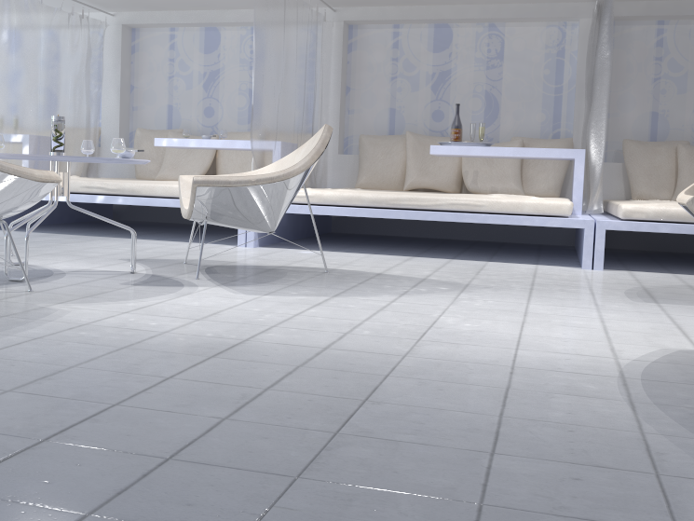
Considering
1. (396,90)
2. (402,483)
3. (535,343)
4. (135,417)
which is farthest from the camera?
(396,90)

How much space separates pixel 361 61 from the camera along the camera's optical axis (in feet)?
24.5

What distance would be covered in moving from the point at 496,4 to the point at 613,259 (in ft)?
8.20

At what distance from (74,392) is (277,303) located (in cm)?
142

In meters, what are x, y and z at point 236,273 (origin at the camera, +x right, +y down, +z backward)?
(-0.54, 0.06, -4.04)

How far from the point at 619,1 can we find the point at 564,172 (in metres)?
1.44

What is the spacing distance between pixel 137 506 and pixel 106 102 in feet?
23.8

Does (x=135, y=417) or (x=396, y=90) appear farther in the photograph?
(x=396, y=90)

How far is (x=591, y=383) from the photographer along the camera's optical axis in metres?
2.10

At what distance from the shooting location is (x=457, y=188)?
7033 mm

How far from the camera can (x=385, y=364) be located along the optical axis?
7.20 feet

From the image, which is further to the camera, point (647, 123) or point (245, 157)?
point (245, 157)

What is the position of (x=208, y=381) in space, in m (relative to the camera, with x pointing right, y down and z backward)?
(-0.32, 0.28, -1.93)

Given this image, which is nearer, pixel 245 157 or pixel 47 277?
pixel 47 277

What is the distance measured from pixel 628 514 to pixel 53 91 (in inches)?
262

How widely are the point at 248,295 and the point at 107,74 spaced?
531 cm

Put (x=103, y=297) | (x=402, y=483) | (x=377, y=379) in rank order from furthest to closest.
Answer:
1. (x=103, y=297)
2. (x=377, y=379)
3. (x=402, y=483)

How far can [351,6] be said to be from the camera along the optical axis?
719 centimetres

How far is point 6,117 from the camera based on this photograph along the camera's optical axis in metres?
6.34

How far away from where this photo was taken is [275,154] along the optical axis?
19.7ft

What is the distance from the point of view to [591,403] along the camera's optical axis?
6.26 ft

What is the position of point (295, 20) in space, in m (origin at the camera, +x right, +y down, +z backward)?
(-0.39, -1.82, -6.18)

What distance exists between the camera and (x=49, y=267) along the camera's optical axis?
3.97 metres
